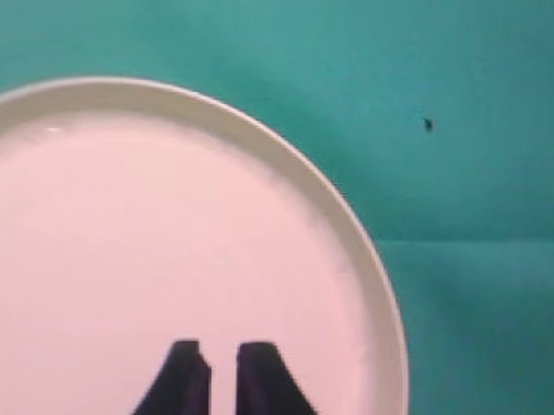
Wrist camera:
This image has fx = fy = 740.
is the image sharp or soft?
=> It's soft and a bit blurry, with little fine detail.
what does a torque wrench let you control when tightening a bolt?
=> It lets you control how much torque is applied to the bolt.
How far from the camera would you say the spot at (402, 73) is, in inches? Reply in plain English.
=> The camera sees the spot at (402, 73) at a depth of 9.9 in.
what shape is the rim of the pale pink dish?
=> round, a circular arc
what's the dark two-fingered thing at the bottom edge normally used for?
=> It's a gripper, used for grasping and holding objects.
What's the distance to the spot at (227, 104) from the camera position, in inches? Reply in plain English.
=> The camera is separated from the spot at (227, 104) by 9.7 in.
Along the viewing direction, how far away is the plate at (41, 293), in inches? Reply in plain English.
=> From the lens, the plate at (41, 293) is about 10.3 in away.
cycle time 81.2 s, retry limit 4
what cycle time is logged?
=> The logged cycle time is 81.2 s.
